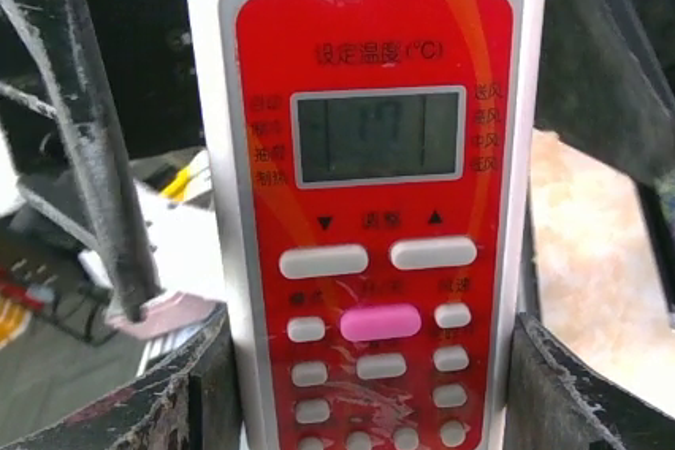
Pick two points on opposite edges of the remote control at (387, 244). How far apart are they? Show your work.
Actual span ≈ 5.1 cm
Edge pixels: (219, 244), (522, 244)
Span in pixels = 522 - 219 = 303 px
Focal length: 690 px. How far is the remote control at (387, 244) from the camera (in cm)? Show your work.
Depth = focal length * actual span / span in pixels = 690 * 5.1 / 303 = 11.6 cm
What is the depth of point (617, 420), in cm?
8.7
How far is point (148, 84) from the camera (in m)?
0.159
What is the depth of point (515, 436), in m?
0.125
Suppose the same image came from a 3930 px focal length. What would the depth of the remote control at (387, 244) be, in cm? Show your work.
Depth = focal length * actual span / span in pixels = 3930 * 5.1 / 303 = 66.1 cm
